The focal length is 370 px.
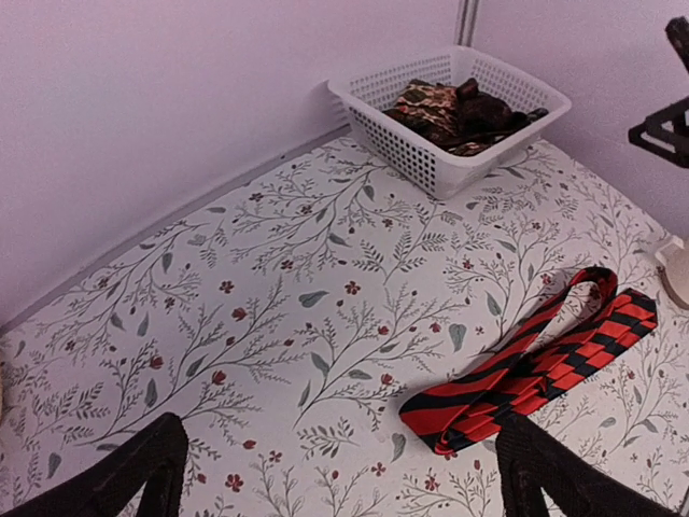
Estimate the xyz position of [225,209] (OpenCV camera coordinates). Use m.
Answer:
(-0.157, -0.059, 0.478)

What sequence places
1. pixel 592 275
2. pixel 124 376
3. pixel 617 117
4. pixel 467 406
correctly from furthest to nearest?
pixel 617 117 → pixel 592 275 → pixel 124 376 → pixel 467 406

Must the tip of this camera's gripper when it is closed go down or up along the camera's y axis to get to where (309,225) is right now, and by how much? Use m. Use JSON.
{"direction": "up", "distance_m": 0.086}

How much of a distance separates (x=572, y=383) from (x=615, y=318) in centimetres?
11.7

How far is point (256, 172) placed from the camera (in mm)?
525

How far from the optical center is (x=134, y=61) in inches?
12.69

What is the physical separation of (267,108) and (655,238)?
65.1 cm

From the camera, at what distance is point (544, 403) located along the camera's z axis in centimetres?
30.9

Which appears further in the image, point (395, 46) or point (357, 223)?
point (395, 46)

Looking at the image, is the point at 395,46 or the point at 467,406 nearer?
the point at 467,406

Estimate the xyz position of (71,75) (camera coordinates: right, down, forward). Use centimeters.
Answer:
(-28.2, -18.5, 28.1)

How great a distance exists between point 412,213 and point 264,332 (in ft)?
0.794

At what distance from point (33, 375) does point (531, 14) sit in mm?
950

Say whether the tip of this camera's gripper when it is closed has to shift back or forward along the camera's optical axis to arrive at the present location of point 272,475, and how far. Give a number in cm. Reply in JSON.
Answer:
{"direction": "forward", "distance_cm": 18.7}

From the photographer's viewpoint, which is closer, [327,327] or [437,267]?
[327,327]

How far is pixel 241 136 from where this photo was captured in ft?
1.616

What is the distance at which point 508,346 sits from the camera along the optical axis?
33.9cm

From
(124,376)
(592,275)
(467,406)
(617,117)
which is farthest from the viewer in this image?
(617,117)

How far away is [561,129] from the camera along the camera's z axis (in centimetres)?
60.8

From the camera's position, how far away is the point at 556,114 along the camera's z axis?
0.467 metres

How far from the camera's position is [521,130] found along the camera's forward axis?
422 millimetres

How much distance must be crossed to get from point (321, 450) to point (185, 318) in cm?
20.3

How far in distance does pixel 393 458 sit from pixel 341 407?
6.8cm

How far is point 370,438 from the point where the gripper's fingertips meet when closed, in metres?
0.240

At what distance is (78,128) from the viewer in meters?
0.322

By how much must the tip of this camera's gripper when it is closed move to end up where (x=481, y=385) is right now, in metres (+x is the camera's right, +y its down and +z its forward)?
(0.125, 0.066, 0.204)

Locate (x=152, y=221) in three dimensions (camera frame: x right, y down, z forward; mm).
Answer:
(-267, -45, 471)
